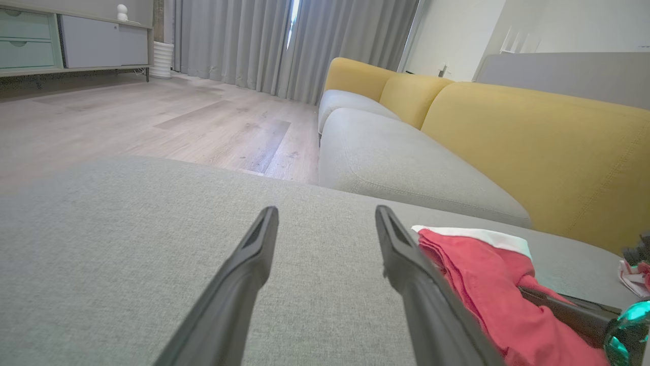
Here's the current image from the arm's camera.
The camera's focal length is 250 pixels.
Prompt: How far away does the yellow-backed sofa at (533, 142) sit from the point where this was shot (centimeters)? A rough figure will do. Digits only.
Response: 78

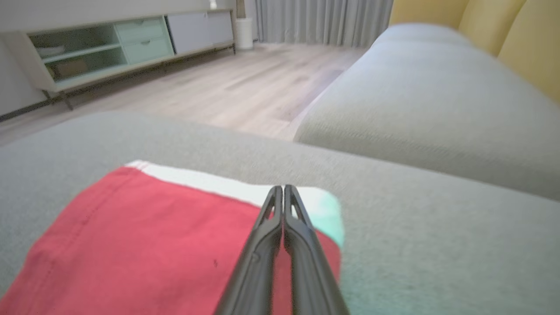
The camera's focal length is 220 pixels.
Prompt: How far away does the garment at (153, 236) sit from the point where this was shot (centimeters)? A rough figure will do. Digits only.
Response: 11

